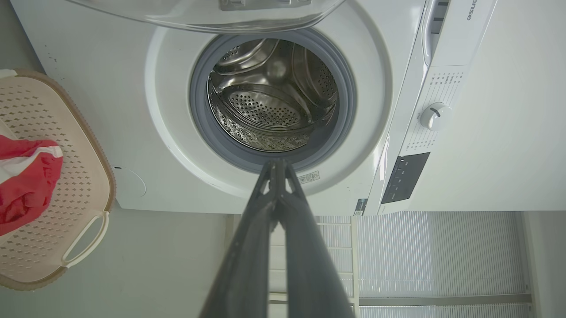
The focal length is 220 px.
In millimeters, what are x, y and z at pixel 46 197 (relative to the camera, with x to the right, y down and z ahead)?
(-440, 85, 385)

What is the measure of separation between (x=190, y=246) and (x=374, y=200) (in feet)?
3.261

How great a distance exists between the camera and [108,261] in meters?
0.621

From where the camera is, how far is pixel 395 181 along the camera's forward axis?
540 mm

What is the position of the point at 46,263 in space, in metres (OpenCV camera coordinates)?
(-0.393, 0.187, 0.337)

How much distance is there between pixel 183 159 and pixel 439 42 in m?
0.578

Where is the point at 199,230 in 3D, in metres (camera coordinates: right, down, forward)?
(-0.472, 0.455, 1.252)

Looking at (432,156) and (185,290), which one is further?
(185,290)

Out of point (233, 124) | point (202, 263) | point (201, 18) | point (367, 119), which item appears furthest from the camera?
point (202, 263)

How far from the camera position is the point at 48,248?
36.0 centimetres

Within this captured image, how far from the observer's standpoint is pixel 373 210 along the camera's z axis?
0.591 m

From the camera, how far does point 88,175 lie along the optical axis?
44.2 cm

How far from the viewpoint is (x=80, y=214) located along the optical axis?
42.0 cm

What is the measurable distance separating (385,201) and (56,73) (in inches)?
31.66

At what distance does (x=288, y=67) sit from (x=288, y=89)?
3.23 inches

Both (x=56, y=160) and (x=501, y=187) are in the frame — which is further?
(x=501, y=187)

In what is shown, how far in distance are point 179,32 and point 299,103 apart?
1.705ft

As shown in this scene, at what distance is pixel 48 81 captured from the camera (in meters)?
0.318

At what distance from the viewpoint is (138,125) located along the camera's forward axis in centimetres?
46.9

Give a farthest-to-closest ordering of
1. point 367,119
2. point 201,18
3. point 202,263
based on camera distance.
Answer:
point 202,263
point 367,119
point 201,18

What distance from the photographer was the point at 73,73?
1.352 ft

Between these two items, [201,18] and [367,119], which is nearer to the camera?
[201,18]

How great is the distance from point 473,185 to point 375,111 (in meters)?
0.406
